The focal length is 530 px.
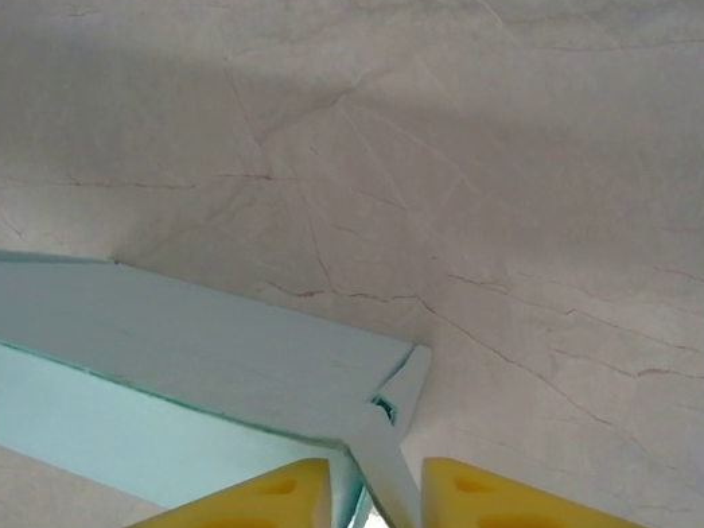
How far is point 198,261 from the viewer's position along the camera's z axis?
0.785 ft

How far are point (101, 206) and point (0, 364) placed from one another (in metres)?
0.140

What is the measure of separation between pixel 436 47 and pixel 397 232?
7.8 centimetres

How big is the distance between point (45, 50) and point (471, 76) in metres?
0.204

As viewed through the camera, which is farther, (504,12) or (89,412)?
(504,12)

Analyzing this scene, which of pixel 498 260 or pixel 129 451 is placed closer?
pixel 129 451

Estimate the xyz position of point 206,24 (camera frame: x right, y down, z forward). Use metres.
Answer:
(-0.065, -0.108, 0.244)

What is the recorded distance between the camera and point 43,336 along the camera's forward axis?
0.427 ft

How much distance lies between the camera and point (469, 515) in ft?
0.220

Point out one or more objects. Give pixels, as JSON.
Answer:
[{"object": "box", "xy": [146, 352]}]

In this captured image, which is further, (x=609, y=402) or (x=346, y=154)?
(x=346, y=154)

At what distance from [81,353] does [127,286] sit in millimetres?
85

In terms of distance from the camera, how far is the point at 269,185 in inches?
9.20

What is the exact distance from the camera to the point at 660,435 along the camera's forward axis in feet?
0.639

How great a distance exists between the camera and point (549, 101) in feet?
0.687

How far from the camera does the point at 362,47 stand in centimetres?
22.7

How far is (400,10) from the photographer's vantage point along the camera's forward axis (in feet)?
0.736

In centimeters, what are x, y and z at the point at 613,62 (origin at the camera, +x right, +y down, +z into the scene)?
(10.2, -7.8, 20.5)
